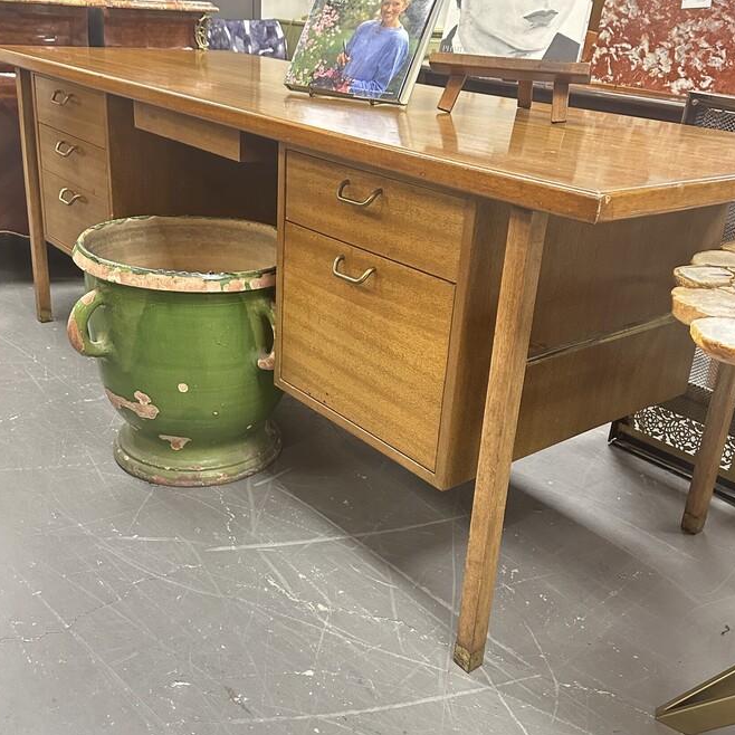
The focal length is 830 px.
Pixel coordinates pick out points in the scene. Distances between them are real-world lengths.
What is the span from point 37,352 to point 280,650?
1.36 metres

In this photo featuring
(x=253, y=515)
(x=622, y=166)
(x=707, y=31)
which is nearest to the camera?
(x=622, y=166)

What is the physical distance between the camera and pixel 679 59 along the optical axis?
8.52 feet

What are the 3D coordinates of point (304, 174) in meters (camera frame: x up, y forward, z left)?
(0.31, 1.33, 0.10)

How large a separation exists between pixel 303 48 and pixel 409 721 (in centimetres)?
122

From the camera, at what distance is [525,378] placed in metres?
1.26

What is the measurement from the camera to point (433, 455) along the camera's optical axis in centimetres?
121

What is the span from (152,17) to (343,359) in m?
2.02

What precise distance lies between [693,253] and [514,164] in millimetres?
587

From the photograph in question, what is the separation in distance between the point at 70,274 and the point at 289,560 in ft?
6.02

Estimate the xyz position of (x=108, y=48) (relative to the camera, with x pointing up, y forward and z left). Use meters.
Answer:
(0.95, 2.45, 0.77)

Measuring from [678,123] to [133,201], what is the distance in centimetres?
125

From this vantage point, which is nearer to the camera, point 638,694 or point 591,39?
point 638,694

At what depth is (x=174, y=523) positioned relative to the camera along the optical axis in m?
1.59

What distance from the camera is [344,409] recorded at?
1.37 m

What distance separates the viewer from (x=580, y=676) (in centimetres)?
128

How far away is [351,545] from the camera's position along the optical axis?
1555 mm

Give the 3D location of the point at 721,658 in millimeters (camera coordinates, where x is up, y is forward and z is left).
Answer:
(-462, 1340, -562)

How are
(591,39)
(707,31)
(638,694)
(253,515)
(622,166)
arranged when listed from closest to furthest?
(622,166), (638,694), (253,515), (707,31), (591,39)

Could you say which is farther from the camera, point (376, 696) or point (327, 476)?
point (327, 476)

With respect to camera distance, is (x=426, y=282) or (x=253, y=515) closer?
(x=426, y=282)

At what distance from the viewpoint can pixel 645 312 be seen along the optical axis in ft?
4.72

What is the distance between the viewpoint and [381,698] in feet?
3.98
